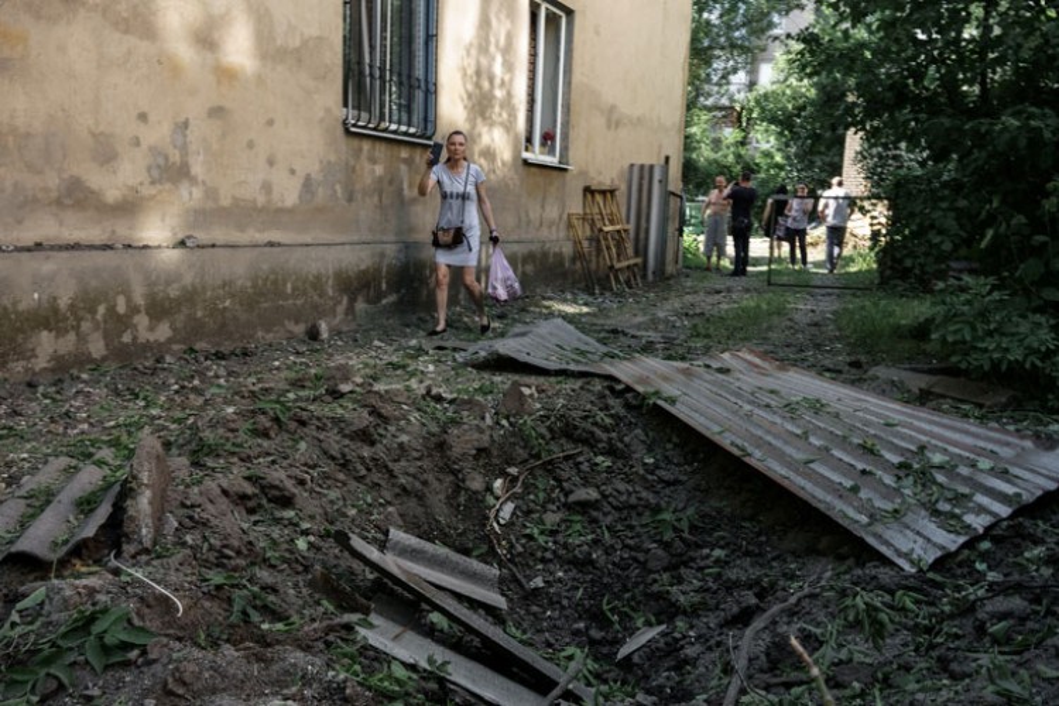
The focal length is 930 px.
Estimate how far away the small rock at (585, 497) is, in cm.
434.4
